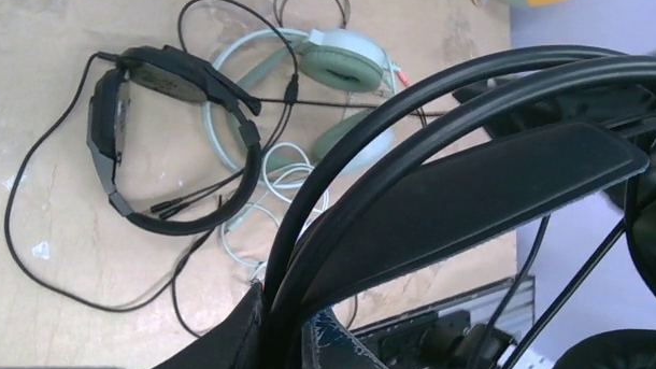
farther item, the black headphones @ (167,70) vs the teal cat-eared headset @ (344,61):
teal cat-eared headset
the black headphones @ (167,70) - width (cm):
16
